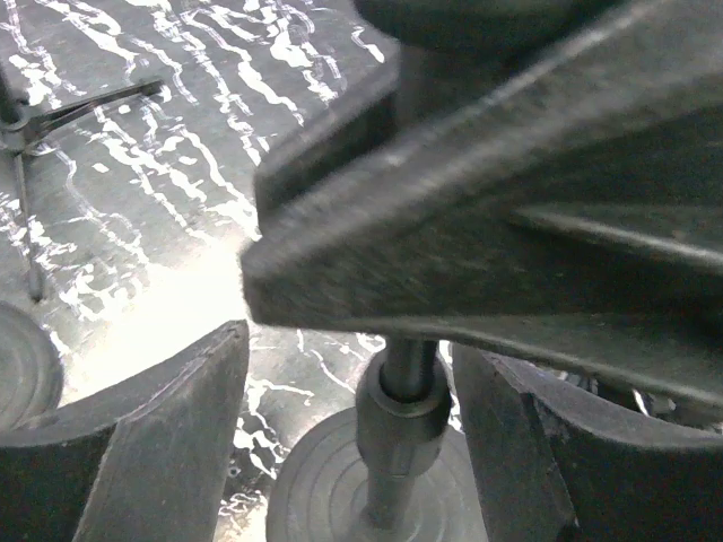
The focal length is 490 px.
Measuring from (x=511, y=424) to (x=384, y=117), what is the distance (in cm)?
6.5

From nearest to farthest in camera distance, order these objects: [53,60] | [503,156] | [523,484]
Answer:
1. [503,156]
2. [523,484]
3. [53,60]

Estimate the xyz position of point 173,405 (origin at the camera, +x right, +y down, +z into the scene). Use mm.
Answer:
(-35, 25, 90)

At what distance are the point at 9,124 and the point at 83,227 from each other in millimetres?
85

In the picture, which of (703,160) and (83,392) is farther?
(83,392)

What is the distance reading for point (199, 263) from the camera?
1.320 ft

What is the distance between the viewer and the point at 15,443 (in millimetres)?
53

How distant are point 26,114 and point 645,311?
16.02 inches

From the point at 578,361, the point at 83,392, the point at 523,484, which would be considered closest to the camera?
the point at 578,361

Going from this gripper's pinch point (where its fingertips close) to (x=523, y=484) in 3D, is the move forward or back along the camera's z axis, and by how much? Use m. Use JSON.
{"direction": "back", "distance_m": 0.060}

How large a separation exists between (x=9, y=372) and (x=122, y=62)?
0.28m

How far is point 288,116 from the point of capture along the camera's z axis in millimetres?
475

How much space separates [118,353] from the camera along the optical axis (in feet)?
1.18

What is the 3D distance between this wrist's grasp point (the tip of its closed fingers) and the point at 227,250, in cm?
29.0

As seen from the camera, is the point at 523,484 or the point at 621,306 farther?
the point at 523,484

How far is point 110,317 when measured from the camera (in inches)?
14.36

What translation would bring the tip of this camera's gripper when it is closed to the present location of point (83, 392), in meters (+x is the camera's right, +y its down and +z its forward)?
(-0.195, 0.068, 0.195)

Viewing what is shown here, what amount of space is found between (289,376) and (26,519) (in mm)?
353

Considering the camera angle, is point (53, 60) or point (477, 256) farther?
point (53, 60)

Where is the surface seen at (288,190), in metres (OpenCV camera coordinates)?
(-0.011, -0.012, 0.073)

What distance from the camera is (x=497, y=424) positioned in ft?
0.34

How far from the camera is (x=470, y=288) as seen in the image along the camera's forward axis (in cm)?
6.4

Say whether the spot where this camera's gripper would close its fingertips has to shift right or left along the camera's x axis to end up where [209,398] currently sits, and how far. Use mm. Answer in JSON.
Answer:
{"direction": "left", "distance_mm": 31}

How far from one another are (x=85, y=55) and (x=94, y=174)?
0.11 meters

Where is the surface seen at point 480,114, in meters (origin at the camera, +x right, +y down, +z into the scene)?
(0.012, -0.015, 0.048)

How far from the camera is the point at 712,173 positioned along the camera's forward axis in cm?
4.9

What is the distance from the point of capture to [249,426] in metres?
0.38
